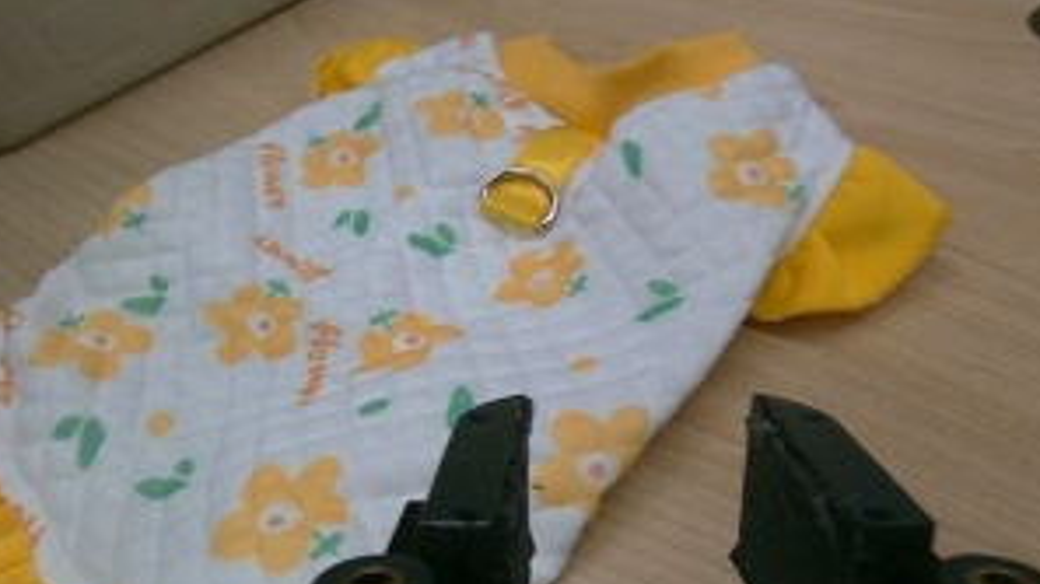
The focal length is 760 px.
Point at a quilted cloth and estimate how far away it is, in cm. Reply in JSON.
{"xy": [222, 386], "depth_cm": 20.3}
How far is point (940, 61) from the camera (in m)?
0.296
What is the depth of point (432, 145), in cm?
25.2
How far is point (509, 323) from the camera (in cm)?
20.9
